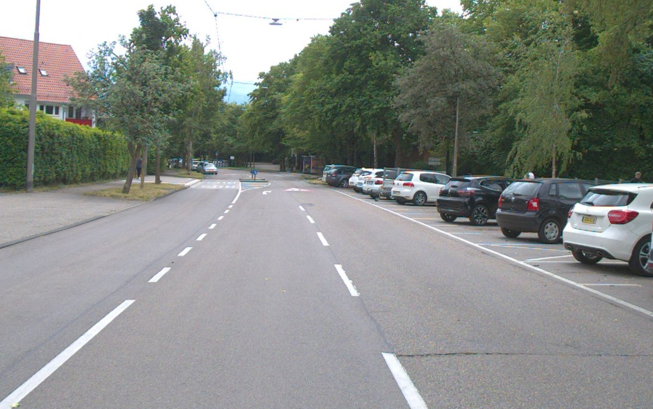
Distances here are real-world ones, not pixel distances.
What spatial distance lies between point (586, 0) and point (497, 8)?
31435mm

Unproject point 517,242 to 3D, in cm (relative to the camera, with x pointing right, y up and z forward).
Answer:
(431, -81, 1739)

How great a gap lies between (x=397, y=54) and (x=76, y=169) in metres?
24.8

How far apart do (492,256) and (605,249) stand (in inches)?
90.8

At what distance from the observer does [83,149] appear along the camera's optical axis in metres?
40.0

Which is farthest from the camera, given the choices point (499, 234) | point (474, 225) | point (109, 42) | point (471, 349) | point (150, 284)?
point (109, 42)

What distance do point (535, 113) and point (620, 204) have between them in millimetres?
15096

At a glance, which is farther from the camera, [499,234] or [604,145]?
[604,145]

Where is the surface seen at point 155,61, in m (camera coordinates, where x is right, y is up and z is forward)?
(-7.33, 5.81, 32.46)

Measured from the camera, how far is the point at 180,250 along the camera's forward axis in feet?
46.8

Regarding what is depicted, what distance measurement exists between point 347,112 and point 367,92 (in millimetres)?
2009

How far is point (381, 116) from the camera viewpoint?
206 ft

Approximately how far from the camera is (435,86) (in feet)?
139

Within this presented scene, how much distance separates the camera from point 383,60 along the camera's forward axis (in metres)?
52.1

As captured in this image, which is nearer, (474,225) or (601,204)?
(601,204)

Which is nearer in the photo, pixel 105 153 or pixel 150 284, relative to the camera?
pixel 150 284

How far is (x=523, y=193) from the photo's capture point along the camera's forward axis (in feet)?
60.1

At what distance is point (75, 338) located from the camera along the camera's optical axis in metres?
6.83

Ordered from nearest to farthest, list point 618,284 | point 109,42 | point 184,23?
1. point 618,284
2. point 109,42
3. point 184,23

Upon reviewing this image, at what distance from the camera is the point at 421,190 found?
34.1 metres

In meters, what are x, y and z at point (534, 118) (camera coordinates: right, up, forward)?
(7.78, 3.04, 28.65)

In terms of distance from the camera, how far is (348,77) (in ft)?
177

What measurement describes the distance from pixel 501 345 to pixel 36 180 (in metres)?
28.0
